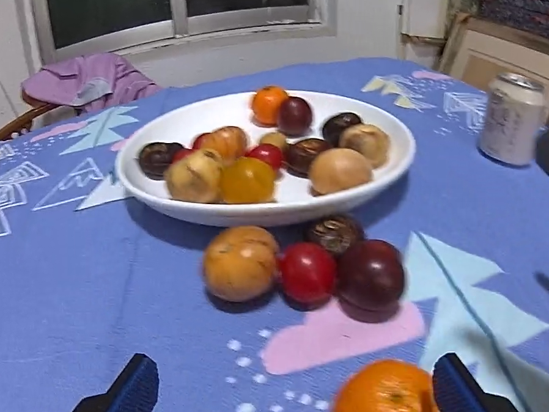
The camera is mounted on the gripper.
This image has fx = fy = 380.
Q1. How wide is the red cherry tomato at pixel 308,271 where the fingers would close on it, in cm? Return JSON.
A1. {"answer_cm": 3.0}

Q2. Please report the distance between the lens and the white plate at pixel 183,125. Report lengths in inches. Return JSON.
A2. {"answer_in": 14.6}

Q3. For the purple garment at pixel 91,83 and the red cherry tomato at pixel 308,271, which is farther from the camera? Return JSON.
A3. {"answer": "purple garment"}

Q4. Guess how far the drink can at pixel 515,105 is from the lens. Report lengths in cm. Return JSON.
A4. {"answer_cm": 29.9}

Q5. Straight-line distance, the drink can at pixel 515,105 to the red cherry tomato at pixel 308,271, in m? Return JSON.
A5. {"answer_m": 0.278}

